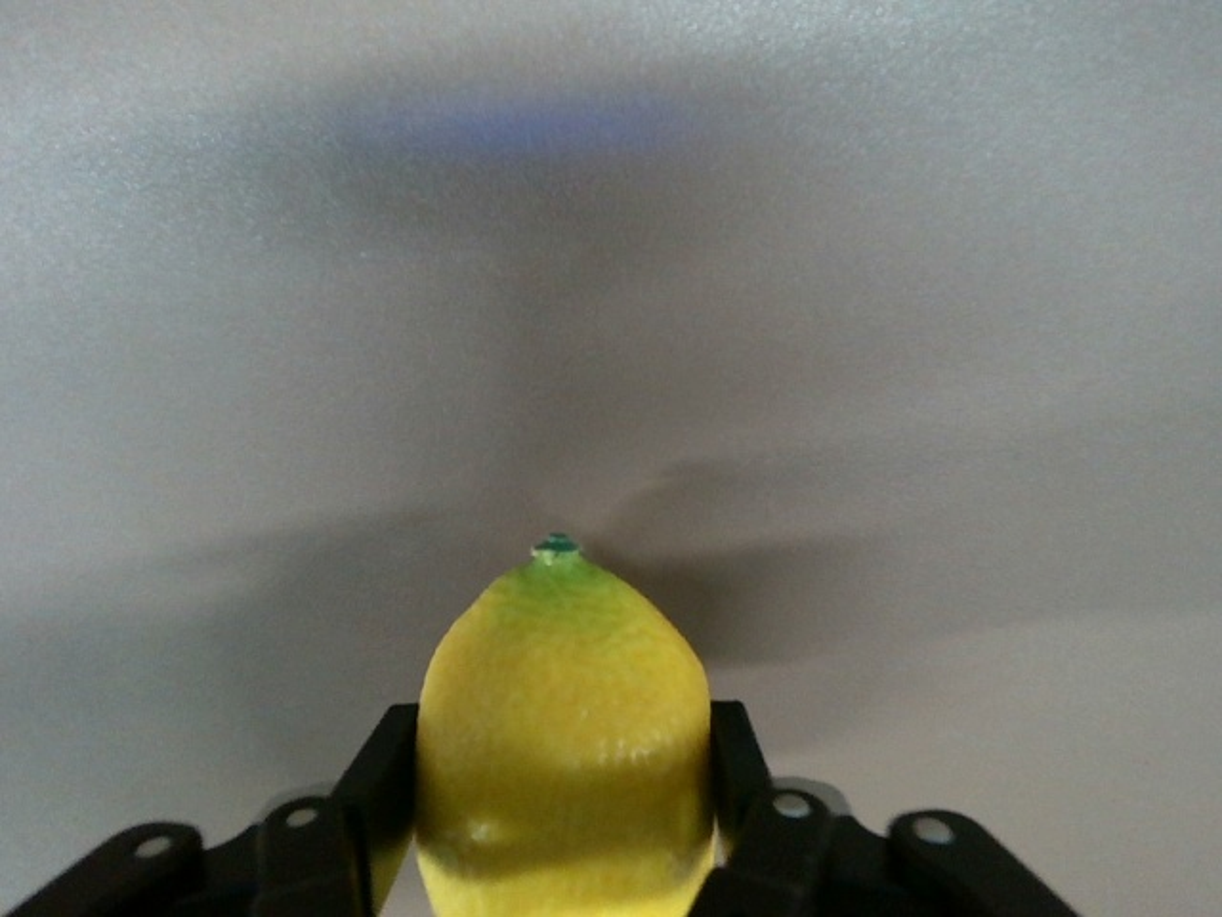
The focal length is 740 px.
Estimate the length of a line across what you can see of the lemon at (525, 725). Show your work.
Real size: about 5.4 cm
Opposite edges: (419, 725), (709, 725)
Size in pixels = 709 - 419 = 290 px
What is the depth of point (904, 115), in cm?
12.4
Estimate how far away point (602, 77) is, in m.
0.13
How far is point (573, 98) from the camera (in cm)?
12.8
